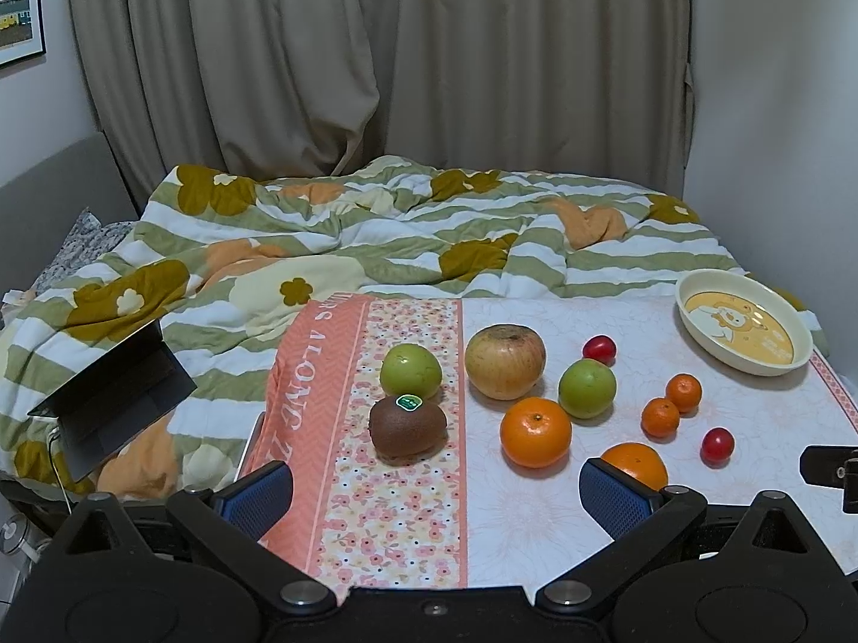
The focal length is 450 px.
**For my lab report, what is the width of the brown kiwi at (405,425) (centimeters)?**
6.4cm.

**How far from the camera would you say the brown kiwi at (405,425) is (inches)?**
13.9in.

